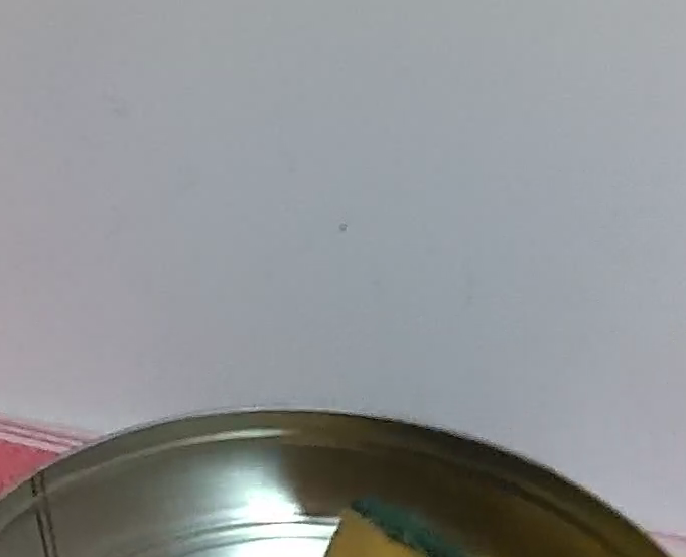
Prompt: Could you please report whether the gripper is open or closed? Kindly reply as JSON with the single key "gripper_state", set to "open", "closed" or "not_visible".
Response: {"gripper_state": "not_visible"}

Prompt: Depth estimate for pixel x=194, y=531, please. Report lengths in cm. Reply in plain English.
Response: The range from the camera to pixel x=194, y=531 is 25.7 centimeters.

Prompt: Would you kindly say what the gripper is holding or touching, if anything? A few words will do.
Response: Can't tell; no gripper in view.

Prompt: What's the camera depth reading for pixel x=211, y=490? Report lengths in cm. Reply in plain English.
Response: Looking through the camera, pixel x=211, y=490 is about 26.7 centimeters away.

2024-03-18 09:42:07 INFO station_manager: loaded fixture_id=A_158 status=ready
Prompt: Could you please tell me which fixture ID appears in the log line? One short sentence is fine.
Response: The fixture ID in the log line is A_158.

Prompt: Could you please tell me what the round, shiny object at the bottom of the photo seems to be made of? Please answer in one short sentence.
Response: It seems to be made of polished metal, perhaps stainless steel.

